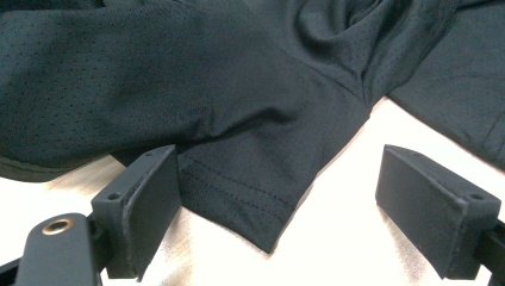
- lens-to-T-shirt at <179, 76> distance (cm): 10.4
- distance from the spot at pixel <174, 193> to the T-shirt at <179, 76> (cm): 4.7
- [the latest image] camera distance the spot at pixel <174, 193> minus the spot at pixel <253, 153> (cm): -3.1
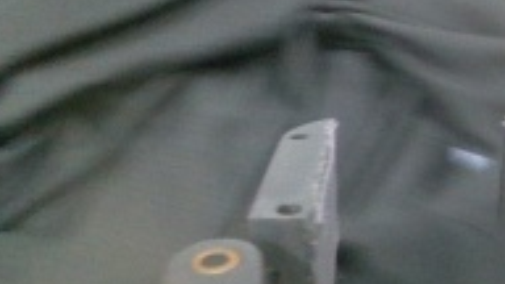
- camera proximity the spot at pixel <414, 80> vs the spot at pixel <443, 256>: spot at pixel <443, 256>
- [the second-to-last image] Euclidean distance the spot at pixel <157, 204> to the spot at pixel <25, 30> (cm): 6.4
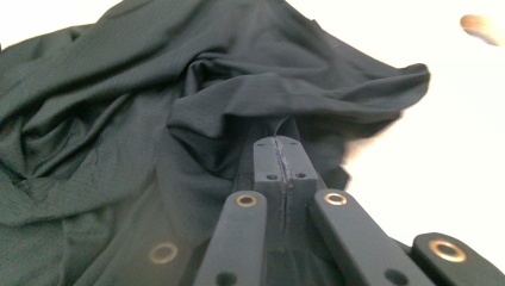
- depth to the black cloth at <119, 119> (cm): 16.3
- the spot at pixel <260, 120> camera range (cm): 13.4
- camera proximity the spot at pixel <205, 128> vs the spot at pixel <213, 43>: spot at pixel <205, 128>
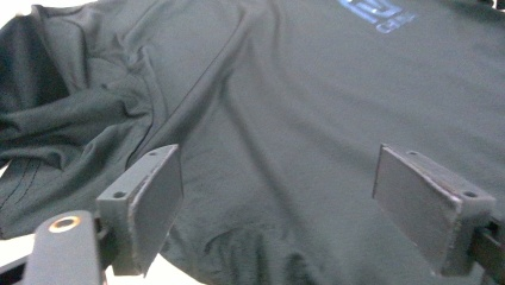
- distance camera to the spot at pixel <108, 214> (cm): 6.4
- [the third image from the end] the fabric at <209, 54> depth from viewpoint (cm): 19.6
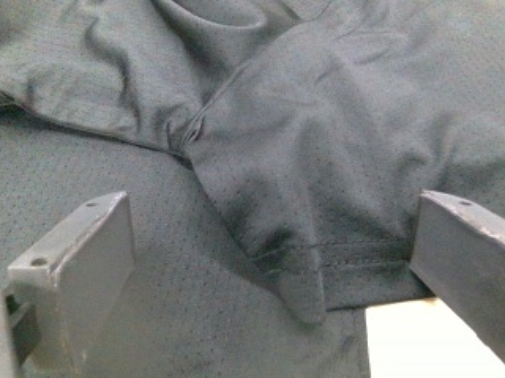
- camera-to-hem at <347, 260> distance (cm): 8.5
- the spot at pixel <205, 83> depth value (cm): 11.9
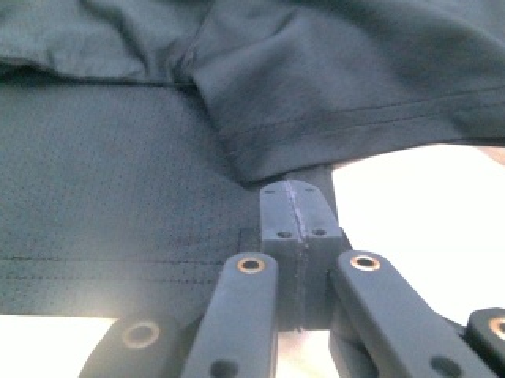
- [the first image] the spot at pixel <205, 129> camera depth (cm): 11.7
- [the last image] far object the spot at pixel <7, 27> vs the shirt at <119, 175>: spot at pixel <7, 27>
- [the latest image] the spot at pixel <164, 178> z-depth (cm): 12.4
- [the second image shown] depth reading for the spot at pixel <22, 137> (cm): 19.3
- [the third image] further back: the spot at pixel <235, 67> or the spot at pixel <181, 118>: spot at pixel <235, 67>
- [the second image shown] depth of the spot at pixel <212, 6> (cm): 22.0
